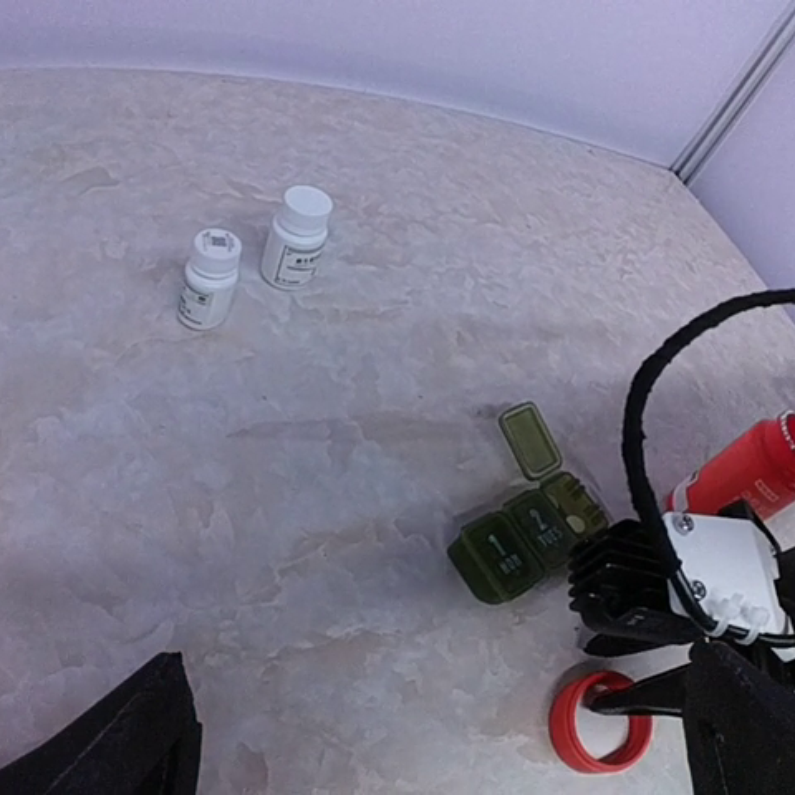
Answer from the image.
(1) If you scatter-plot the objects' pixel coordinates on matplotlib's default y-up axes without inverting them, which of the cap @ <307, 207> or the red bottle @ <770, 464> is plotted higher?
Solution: The red bottle
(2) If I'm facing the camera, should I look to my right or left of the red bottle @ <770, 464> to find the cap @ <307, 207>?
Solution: Right
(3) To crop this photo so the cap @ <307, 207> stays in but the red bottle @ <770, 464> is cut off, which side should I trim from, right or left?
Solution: Right
